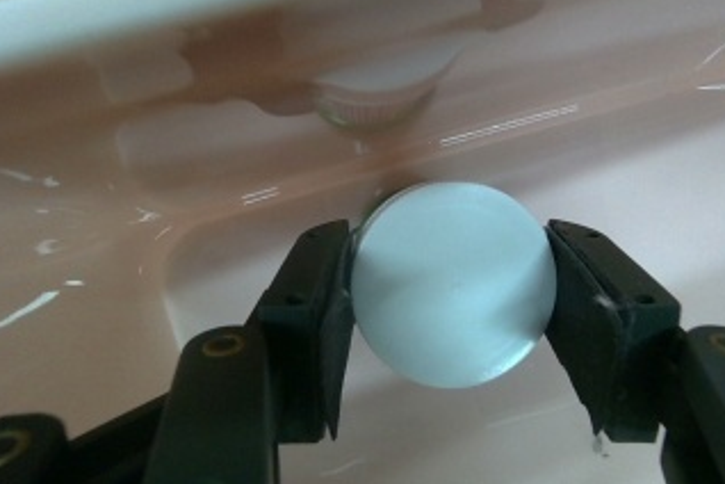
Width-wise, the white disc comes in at 0.04m.
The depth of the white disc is 0.09m.
